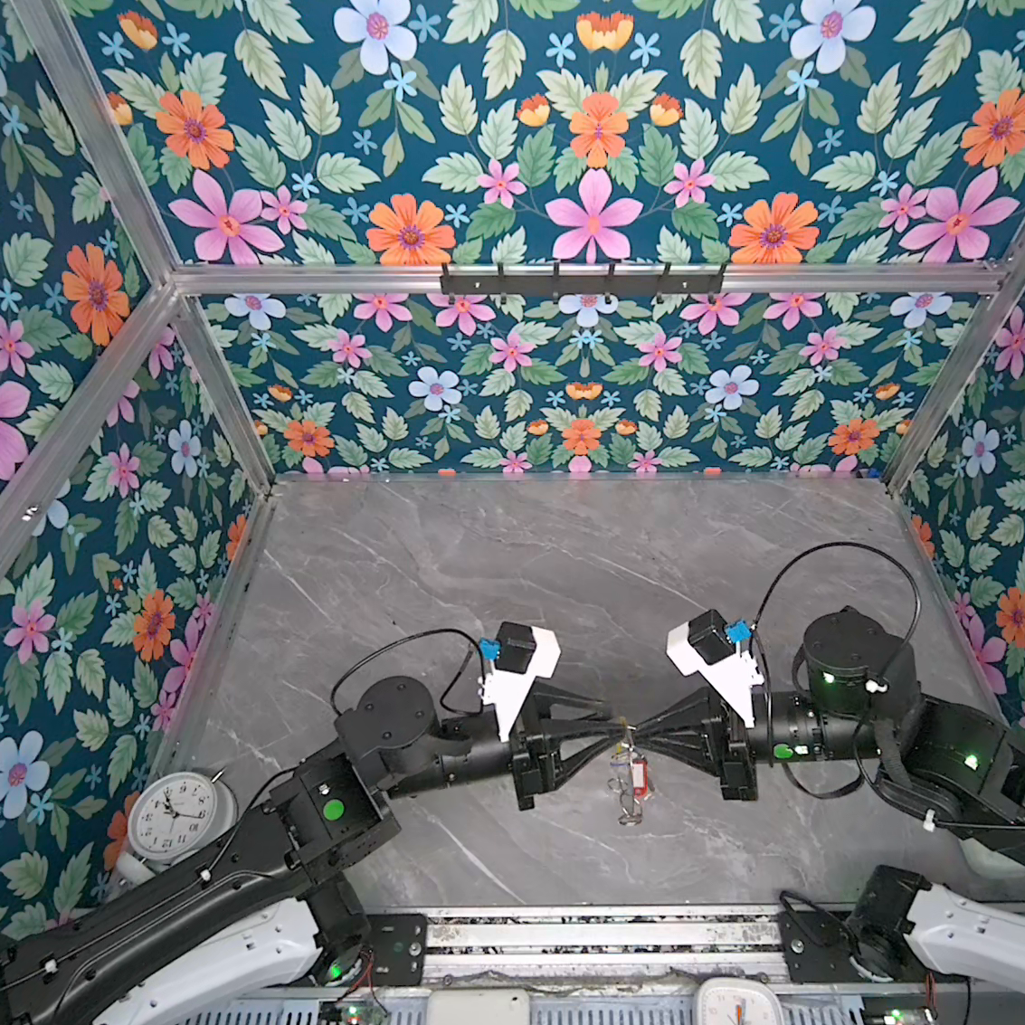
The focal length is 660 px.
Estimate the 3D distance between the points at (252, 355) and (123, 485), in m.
0.301
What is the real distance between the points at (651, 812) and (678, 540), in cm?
46.3
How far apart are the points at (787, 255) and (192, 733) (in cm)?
108.7
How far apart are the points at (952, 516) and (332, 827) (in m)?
1.073
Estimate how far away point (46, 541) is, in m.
0.758
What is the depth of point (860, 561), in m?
1.117
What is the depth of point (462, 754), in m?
0.542
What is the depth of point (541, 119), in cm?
79.9
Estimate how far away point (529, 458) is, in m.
1.239
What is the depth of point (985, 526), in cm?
103.0
